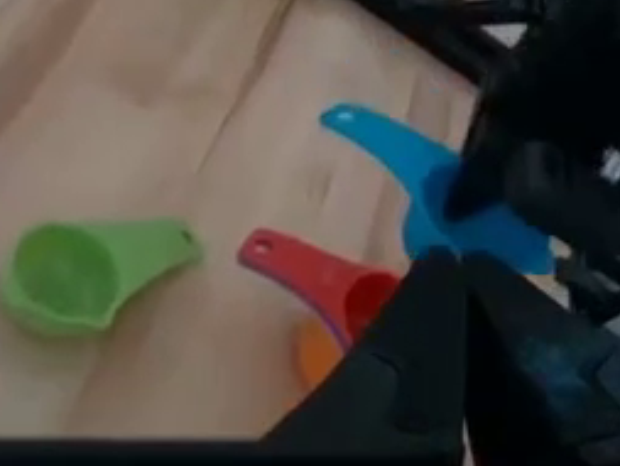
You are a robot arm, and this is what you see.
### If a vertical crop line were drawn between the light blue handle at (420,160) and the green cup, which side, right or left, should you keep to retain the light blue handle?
Right.

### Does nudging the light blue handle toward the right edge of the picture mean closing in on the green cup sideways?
No.

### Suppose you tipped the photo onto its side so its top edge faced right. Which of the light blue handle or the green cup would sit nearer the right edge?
The light blue handle.

